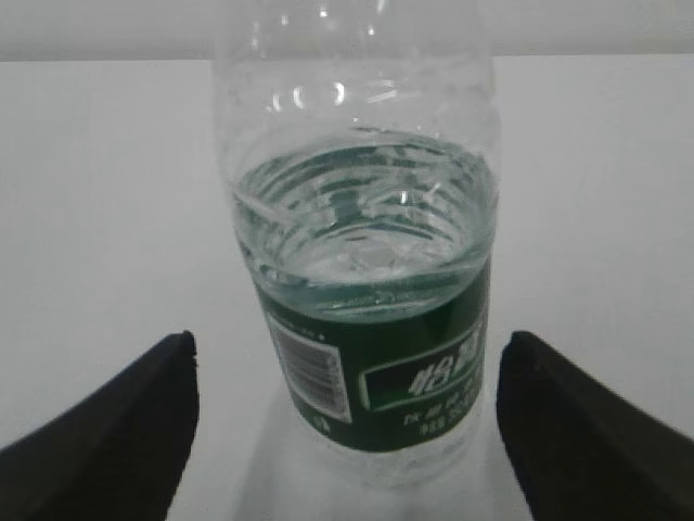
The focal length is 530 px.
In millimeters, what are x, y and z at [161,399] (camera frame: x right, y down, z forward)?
(-33, 28, 94)

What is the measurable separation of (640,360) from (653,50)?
0.29 metres

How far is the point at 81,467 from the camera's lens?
0.07 metres

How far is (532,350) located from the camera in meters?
0.10

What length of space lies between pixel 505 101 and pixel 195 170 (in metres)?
0.19

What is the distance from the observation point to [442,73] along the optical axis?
0.37m

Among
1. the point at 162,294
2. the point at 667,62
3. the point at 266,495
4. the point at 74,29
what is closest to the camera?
the point at 266,495

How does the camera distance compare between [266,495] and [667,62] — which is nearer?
[266,495]

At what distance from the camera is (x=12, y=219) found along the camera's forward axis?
0.927 feet

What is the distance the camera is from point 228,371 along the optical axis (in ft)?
0.65

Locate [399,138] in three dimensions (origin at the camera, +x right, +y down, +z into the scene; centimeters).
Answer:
(2.9, -5.9, 30.5)

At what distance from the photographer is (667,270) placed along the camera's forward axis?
213 millimetres

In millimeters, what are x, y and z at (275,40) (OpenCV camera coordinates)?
(-58, -158, 424)

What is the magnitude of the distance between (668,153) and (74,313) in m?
0.29

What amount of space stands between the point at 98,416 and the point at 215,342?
128 millimetres

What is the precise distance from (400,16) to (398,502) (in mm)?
345

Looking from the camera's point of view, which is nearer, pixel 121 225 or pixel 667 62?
pixel 121 225

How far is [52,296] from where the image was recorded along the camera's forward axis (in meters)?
0.23

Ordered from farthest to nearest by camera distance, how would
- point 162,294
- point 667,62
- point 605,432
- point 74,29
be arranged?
1. point 74,29
2. point 667,62
3. point 162,294
4. point 605,432

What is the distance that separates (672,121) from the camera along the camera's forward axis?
0.29 m

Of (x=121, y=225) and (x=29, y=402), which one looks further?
(x=121, y=225)

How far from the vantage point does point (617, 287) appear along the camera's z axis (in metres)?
0.21
